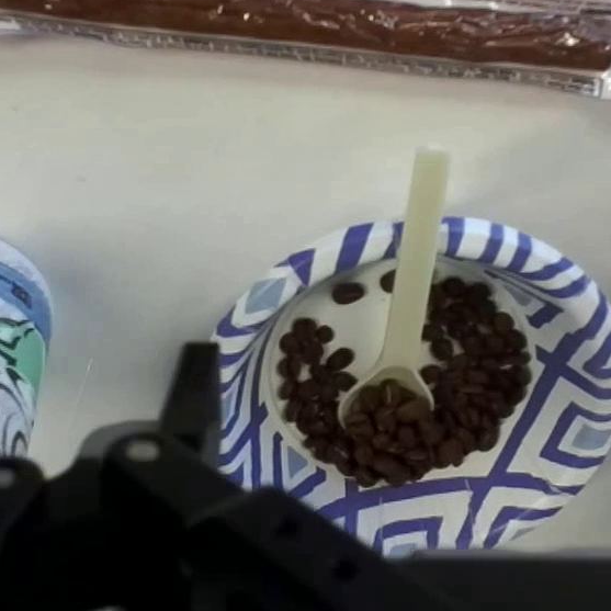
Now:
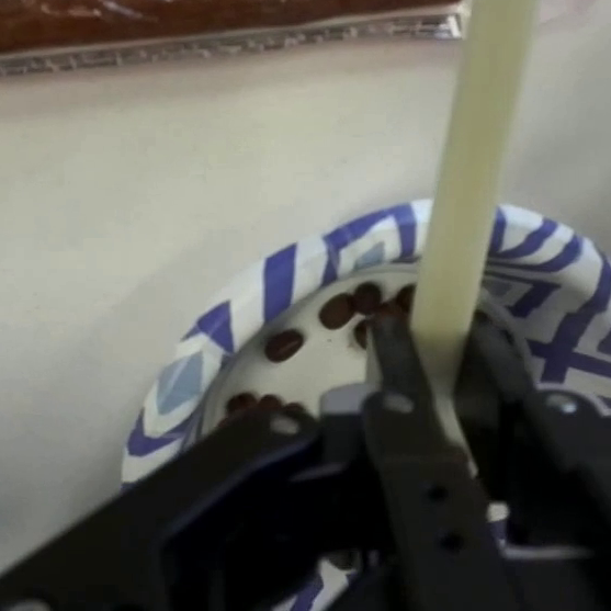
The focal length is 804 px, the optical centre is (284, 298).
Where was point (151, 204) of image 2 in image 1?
[335, 164]
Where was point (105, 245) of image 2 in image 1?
[295, 185]
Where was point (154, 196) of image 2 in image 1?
[338, 159]
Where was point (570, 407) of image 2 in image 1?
on the gripper
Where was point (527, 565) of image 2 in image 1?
on the gripper
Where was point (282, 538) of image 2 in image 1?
on the gripper
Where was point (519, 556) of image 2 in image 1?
on the gripper
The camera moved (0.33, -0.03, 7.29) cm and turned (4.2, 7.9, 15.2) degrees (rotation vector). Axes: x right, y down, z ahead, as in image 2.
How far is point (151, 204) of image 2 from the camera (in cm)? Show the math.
In image 1: (335, 164)
Lens distortion: small
With the camera's turn undone = (335, 164) rotated by (-4.2, -7.9, -15.2) degrees = (196, 229)
Shift in x = 196 - 151 = 45 px
Pixels from centre = 196 - 284 = -88 px
Depth = (focal length × move right - pixels from centre × move ahead) / shift = (804 × 0.33 - (-88) × 7.29) / 45 = (265.32 - (-641.52)) / 45 = 906.84 / 45 = 20.2 cm
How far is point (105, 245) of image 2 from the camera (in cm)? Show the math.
In image 1: (295, 185)
Lens distortion: small
With the camera's turn undone = (295, 185) rotated by (-4.2, -7.9, -15.2) degrees = (163, 259)
Shift in x = 163 - 105 = 58 px
Pixels from centre = 163 - 284 = -121 px
Depth = (focal length × move right - pixels from centre × move ahead) / shift = (804 × 0.33 - (-121) × 7.29) / 58 = (265.32 - (-882.09)) / 58 = 1147.41 / 58 = 19.8 cm
